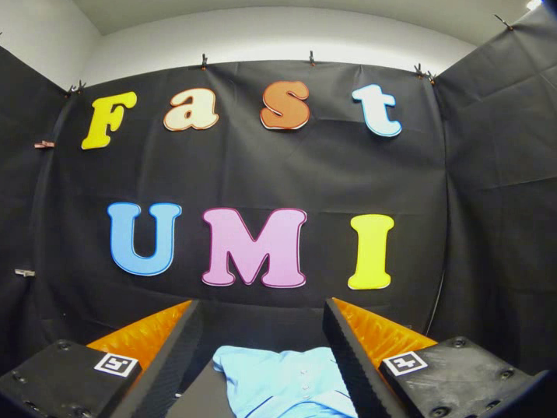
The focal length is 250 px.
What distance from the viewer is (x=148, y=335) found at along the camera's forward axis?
0.10m

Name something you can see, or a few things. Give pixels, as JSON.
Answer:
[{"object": "light blue garment", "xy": [284, 391]}]

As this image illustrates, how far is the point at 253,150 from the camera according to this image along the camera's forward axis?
917 mm

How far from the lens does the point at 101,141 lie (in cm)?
94.0

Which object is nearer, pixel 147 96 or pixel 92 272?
pixel 92 272

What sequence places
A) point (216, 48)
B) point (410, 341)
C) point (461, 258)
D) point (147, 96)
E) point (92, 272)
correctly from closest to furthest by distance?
1. point (410, 341)
2. point (461, 258)
3. point (92, 272)
4. point (147, 96)
5. point (216, 48)

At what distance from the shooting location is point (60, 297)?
30.81 inches

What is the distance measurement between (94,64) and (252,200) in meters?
2.13

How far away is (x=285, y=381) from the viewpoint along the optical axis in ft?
1.10

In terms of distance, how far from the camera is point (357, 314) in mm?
124

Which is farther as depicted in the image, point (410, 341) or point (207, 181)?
point (207, 181)

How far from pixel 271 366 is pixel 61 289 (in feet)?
3.53

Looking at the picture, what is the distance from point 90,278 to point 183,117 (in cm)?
88.2

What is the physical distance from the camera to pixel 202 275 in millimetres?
832

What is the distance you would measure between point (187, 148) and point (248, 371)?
0.88 meters

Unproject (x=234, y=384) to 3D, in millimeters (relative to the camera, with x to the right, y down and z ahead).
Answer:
(-69, 346, 330)

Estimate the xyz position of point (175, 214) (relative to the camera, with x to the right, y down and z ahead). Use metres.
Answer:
(-0.374, 0.025, 0.874)

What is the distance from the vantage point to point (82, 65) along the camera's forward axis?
4.634 feet
